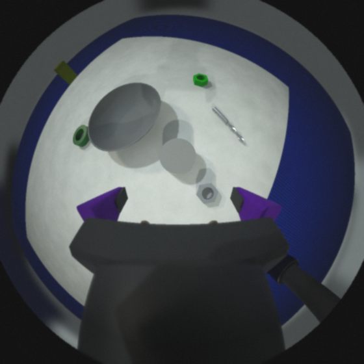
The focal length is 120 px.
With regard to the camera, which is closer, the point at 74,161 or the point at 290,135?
the point at 74,161

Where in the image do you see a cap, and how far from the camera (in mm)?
(178,157), 188 mm

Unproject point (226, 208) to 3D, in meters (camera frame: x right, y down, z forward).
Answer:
(0.083, 0.049, 0.215)

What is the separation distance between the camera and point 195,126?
0.221 meters

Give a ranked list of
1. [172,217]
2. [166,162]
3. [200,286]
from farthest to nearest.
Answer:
[172,217], [166,162], [200,286]

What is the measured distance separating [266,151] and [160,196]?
238mm

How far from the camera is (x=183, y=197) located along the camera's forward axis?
216mm

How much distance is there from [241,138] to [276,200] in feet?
3.443

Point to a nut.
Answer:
[213, 193]

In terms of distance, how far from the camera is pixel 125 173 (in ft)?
0.720

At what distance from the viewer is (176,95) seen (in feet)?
0.737

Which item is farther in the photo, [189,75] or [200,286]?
[189,75]

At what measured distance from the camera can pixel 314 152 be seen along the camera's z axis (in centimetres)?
90.7

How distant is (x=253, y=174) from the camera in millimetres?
216

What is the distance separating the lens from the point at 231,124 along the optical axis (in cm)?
22.0

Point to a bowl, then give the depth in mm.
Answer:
(124, 116), 220 mm

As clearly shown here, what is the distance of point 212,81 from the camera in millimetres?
225

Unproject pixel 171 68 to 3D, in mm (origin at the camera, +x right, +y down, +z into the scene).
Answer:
(-29, -304, 229)

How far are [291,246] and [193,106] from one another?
1.657 m

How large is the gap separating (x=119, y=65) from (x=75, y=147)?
302 mm
